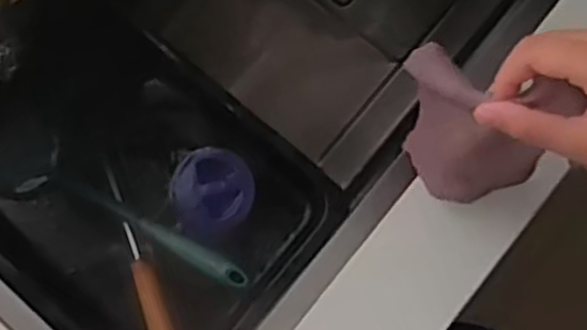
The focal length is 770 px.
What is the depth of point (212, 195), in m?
0.744
